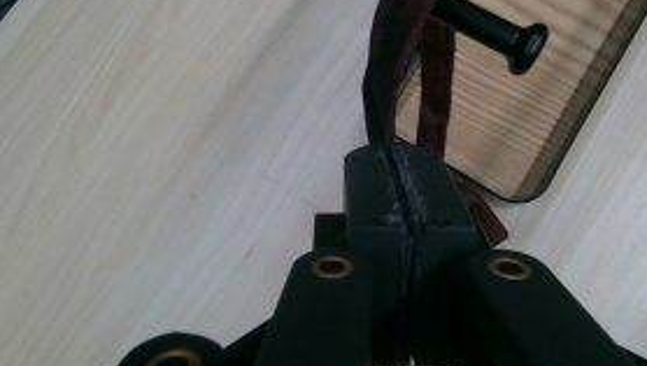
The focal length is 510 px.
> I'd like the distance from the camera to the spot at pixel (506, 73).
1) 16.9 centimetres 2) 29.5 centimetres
2)
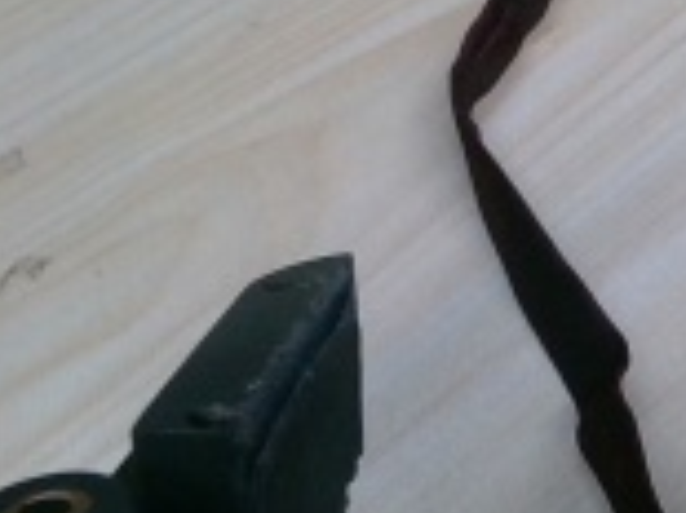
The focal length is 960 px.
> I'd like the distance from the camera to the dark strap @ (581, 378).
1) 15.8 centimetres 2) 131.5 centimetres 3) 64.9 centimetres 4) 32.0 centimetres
1)
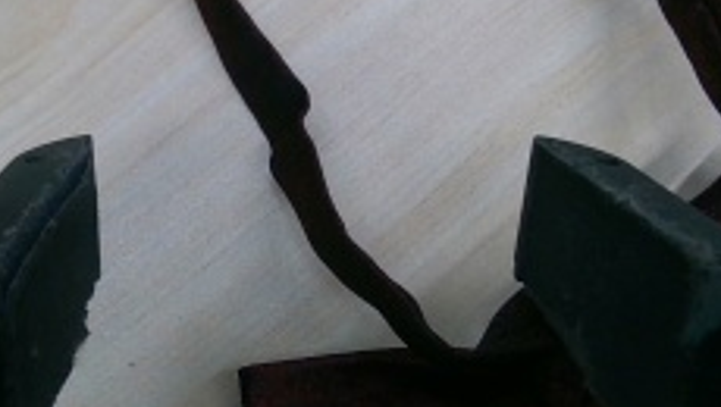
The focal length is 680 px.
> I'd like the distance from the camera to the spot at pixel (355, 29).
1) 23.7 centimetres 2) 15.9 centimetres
2)
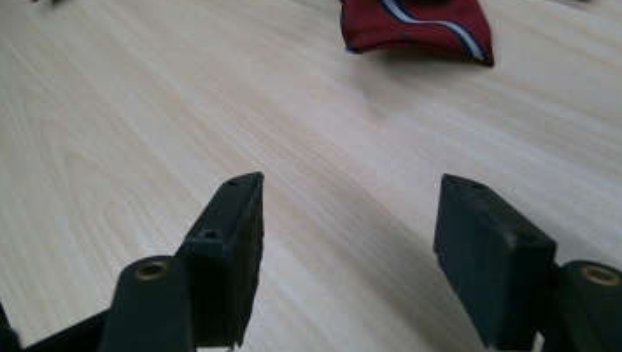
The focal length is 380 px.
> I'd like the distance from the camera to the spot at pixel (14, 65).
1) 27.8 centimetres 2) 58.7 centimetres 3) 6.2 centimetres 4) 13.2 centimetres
1)
